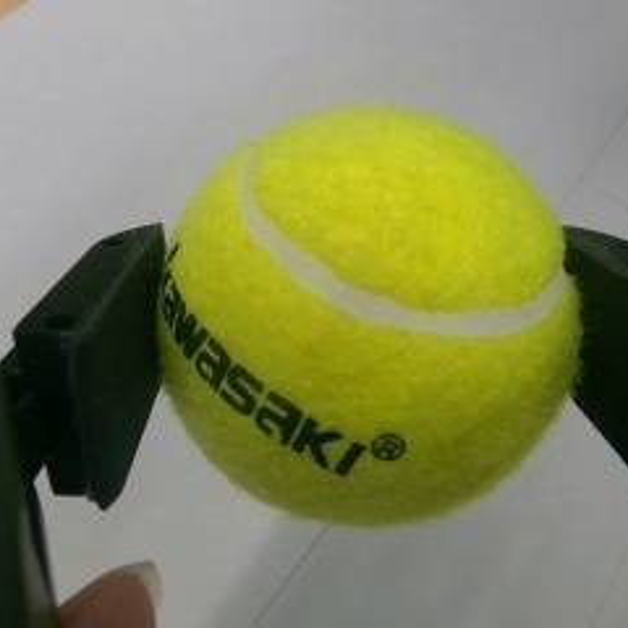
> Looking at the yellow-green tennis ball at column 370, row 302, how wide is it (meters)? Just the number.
0.069
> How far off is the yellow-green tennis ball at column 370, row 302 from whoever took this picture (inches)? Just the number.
3.1
